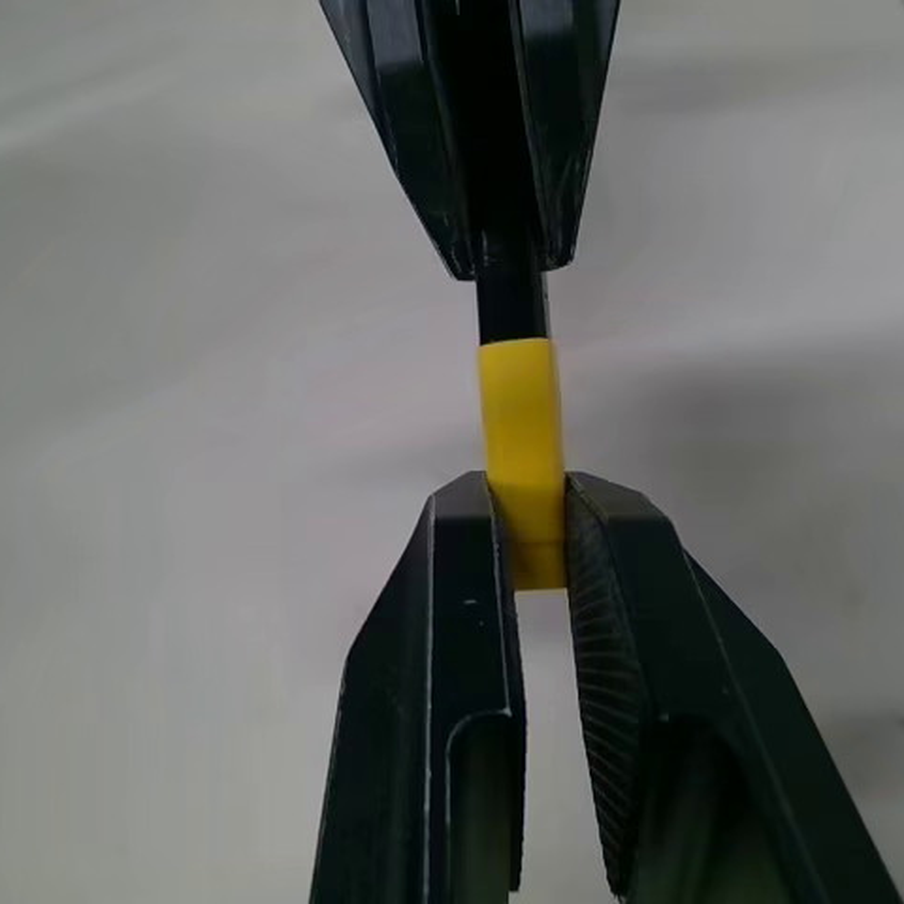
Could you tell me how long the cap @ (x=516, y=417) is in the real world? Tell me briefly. Looks like 3.1 cm.
